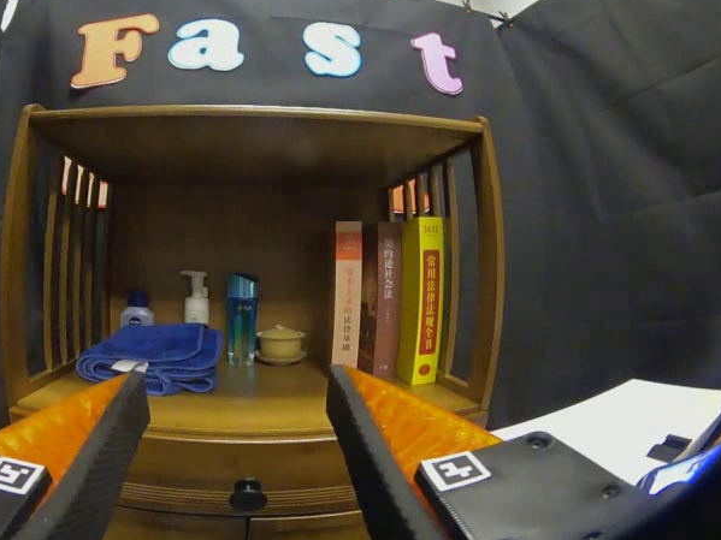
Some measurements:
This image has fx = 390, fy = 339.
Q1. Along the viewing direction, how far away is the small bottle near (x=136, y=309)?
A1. 0.681m.

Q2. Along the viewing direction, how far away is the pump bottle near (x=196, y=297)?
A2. 0.723m.

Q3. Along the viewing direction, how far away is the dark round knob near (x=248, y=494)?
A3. 0.370m.

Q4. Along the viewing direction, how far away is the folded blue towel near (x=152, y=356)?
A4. 0.510m.

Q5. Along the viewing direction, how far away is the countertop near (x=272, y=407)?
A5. 0.507m.

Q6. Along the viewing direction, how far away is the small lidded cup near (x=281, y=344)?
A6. 0.726m.

